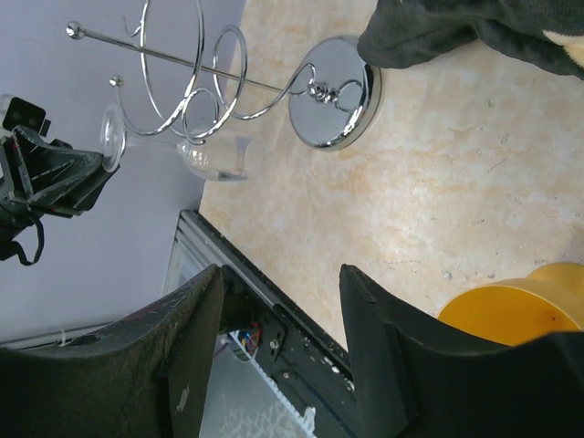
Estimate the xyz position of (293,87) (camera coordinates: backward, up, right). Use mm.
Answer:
(-512, 194, 2)

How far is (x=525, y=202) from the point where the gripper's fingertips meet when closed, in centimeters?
28.0

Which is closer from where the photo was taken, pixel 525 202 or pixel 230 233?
pixel 525 202

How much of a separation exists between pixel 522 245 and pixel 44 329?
867 mm

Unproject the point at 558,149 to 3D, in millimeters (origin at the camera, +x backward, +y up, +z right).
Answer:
(-304, 63, 229)

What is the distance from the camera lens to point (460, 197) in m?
0.366

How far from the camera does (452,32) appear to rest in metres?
0.310

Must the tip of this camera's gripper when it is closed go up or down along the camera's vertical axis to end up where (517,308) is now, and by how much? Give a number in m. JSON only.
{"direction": "down", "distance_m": 0.042}

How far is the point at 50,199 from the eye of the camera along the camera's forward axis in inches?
14.83

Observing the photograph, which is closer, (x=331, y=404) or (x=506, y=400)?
(x=506, y=400)

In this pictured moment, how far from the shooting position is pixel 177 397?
85 mm

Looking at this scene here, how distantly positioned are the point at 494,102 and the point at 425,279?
192 mm

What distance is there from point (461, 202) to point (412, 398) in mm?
338

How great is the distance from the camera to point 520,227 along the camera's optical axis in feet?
1.069

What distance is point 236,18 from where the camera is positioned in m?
0.664

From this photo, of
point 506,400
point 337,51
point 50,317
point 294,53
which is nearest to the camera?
point 506,400

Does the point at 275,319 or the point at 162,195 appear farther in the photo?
the point at 162,195

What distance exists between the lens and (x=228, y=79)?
2.204 feet

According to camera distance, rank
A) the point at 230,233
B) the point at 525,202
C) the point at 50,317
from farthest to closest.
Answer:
the point at 50,317 > the point at 230,233 > the point at 525,202

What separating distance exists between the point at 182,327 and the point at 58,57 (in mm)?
641

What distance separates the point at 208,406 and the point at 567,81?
77.6 centimetres

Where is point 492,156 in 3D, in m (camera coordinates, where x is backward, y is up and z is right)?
(-0.342, 0.063, 0.194)

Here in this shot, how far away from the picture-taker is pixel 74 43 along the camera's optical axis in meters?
0.558

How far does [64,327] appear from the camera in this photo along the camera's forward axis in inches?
30.19

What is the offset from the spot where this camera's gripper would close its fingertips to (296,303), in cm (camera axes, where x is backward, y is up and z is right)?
(-40.1, -10.5, 1.0)

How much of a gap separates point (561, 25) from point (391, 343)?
0.825 ft

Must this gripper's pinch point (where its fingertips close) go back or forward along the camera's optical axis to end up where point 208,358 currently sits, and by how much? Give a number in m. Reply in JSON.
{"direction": "back", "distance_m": 0.030}
